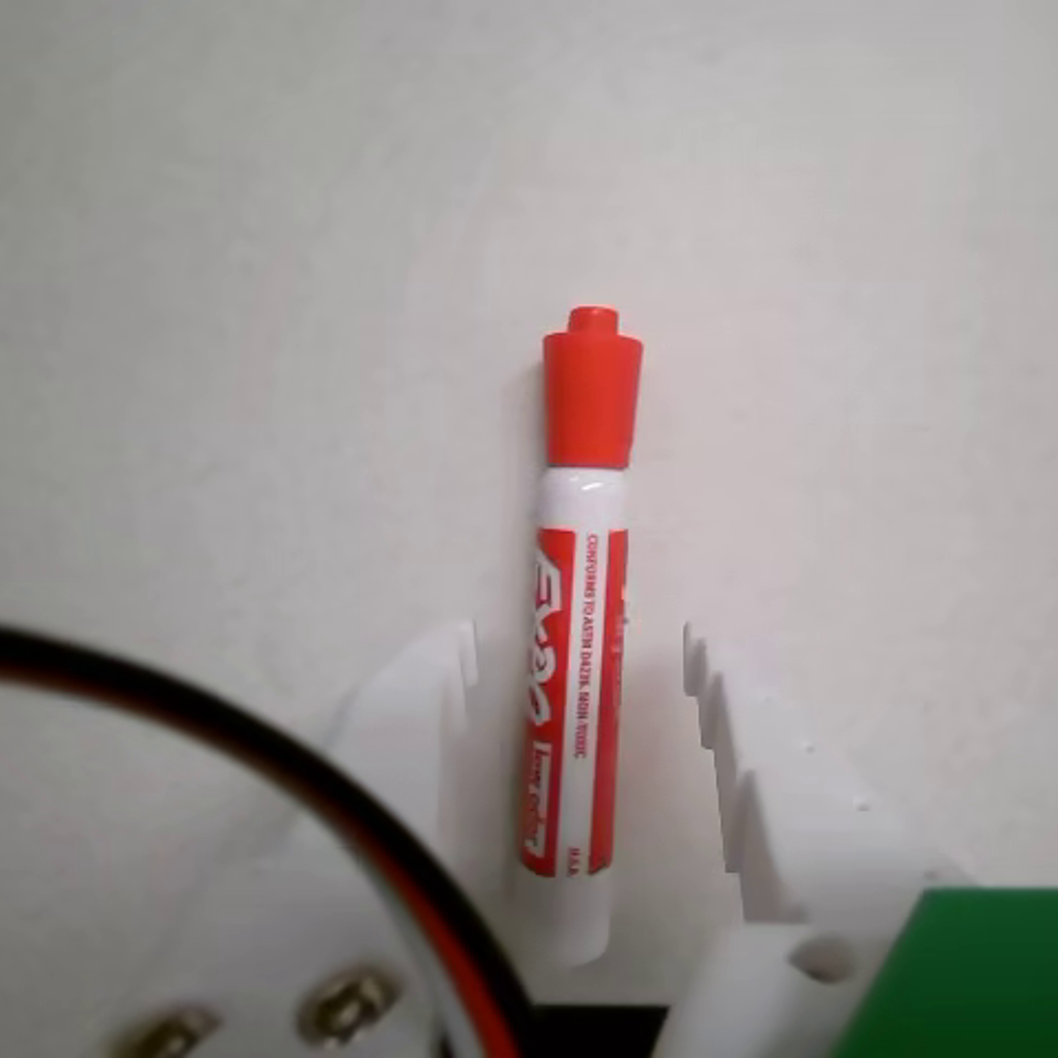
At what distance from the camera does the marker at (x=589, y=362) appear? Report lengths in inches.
About 5.7 inches
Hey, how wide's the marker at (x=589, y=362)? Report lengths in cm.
About 1.8 centimeters
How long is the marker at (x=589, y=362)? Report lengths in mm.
About 131 millimeters
